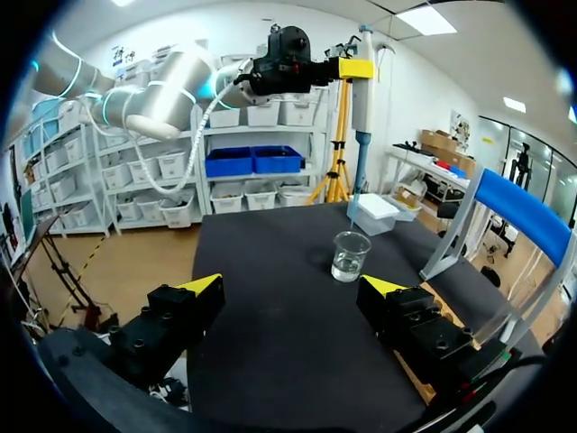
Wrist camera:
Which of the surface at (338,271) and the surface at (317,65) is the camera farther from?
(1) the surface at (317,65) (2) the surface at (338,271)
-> 2
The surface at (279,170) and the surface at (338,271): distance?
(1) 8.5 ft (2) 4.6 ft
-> 2
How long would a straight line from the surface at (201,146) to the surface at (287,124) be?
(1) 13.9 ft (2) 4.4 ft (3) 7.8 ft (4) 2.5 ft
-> 4
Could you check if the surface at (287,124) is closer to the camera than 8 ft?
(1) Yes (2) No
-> 1
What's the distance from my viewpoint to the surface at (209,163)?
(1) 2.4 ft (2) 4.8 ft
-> 2
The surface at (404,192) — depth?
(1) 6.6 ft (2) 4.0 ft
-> 1
